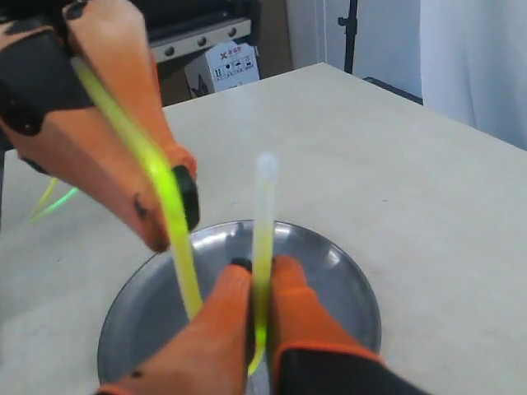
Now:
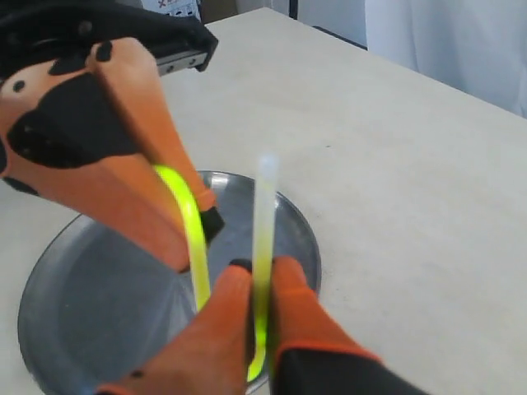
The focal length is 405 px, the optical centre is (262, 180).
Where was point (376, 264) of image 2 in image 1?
[437, 326]
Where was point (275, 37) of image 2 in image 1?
[332, 91]
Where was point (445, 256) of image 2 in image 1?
[508, 323]
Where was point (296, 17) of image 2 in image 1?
[350, 72]
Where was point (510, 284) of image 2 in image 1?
out of view
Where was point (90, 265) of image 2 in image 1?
[161, 305]
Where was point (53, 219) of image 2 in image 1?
[131, 256]
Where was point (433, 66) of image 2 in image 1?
[491, 122]
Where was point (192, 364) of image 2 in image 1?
on the gripper
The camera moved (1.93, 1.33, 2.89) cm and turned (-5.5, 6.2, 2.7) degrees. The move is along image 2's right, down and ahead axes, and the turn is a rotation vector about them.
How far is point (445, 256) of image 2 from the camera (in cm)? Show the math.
Same point in image 1: (508, 323)
Lens distortion: small
With the camera's turn undone = (508, 323) rotated by (5.5, -6.2, -2.7) degrees = (451, 264)
Disparity in y = 264 - 256 = 8 px, too small to triangulate
Estimated depth: about 37.8 cm
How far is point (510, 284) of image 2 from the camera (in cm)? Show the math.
Same point in image 1: out of view, so can't triangulate
Estimated depth: about 35.1 cm
